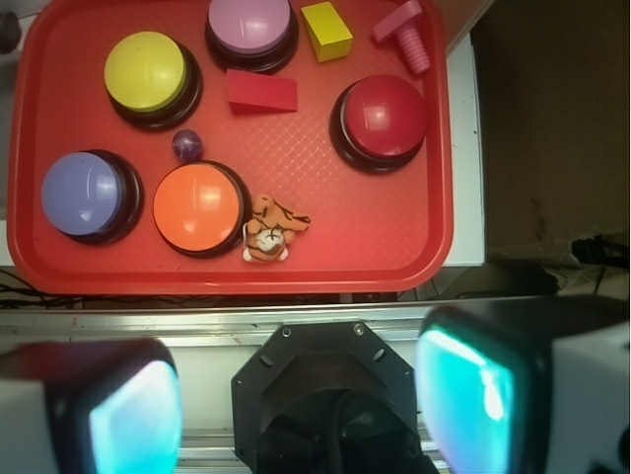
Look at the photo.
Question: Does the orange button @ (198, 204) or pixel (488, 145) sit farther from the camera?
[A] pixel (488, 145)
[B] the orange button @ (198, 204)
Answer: [A] pixel (488, 145)

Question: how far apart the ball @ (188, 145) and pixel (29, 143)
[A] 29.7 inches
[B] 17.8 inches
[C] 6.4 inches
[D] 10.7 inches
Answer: [C] 6.4 inches

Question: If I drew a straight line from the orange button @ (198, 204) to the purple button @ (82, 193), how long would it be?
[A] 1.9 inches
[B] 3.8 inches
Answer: [B] 3.8 inches

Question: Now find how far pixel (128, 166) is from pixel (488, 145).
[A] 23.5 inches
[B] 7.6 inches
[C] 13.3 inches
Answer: [C] 13.3 inches

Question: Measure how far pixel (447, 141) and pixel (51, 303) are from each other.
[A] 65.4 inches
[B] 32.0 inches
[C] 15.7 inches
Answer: [C] 15.7 inches

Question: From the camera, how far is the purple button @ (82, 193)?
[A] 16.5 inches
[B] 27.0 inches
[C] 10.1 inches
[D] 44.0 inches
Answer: [C] 10.1 inches

